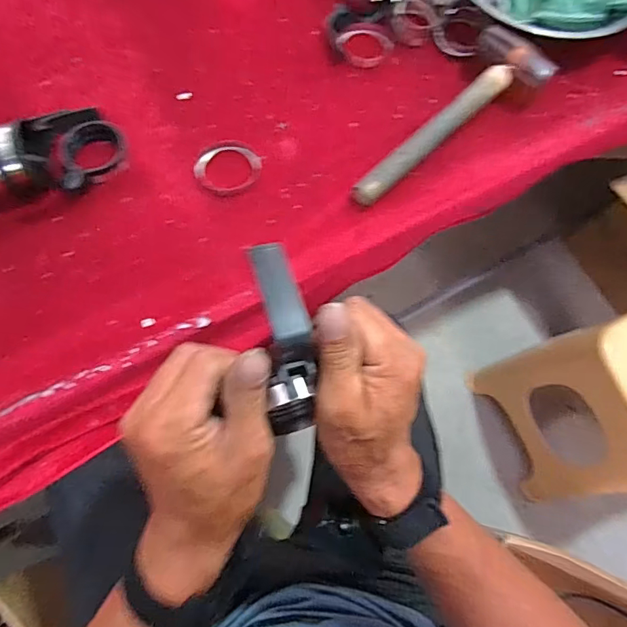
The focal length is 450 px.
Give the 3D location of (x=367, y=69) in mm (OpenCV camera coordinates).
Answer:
(74, -338, 614)

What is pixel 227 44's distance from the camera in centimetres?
61.8

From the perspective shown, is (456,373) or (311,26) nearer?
(311,26)

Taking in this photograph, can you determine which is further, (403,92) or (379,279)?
(379,279)

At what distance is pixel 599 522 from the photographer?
113.0cm

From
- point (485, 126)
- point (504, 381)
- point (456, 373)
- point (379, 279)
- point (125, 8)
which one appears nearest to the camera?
point (485, 126)

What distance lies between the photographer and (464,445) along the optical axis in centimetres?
115.6

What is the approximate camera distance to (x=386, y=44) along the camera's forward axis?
2.036ft

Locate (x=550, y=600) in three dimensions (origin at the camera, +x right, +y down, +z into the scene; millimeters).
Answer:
(162, 196, 310)

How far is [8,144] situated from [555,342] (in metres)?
0.967

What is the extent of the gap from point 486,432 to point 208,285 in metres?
0.964

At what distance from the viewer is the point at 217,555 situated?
0.275m

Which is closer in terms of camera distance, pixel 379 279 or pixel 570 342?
pixel 570 342

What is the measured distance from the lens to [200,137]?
549 millimetres

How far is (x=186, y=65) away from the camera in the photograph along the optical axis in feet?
1.966

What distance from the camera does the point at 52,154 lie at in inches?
19.26

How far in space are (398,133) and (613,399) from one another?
64.3 cm

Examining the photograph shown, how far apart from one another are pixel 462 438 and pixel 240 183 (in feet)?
3.015

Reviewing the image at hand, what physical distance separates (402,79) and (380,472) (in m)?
0.541

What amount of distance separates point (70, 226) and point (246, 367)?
374 mm

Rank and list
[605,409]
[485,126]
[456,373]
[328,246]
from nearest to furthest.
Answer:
1. [328,246]
2. [485,126]
3. [605,409]
4. [456,373]

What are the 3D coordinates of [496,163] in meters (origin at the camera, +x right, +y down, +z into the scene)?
(0.231, -0.190, 0.564)

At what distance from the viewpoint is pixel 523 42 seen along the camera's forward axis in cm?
57.7
